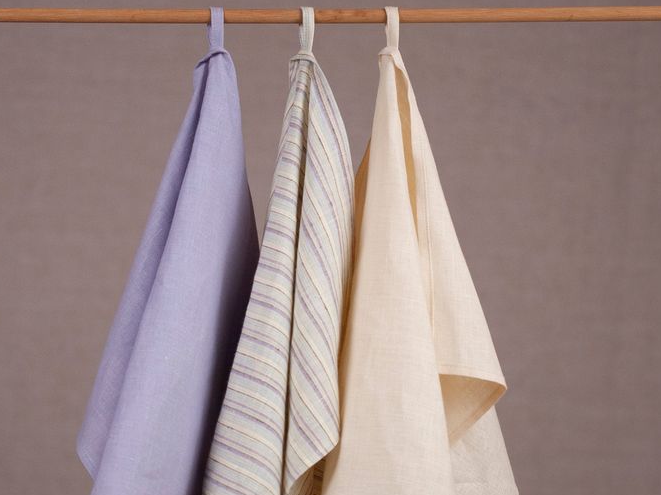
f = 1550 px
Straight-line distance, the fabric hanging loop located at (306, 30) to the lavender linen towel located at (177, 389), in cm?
approx. 39 cm
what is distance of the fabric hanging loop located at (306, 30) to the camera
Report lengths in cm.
approx. 152 cm
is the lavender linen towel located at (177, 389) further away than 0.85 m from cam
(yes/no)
yes
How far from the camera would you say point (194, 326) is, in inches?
approx. 56 in
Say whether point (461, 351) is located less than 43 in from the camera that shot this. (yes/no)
no
